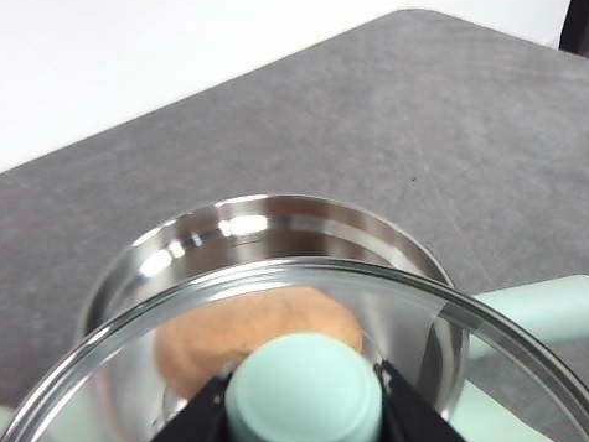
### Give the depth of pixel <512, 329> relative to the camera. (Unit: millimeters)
167

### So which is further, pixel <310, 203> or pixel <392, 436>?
pixel <310, 203>

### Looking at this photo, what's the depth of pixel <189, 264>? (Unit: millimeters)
277

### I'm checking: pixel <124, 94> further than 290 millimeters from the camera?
yes

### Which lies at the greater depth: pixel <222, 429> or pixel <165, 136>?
pixel <165, 136>

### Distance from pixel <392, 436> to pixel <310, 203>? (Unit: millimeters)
203

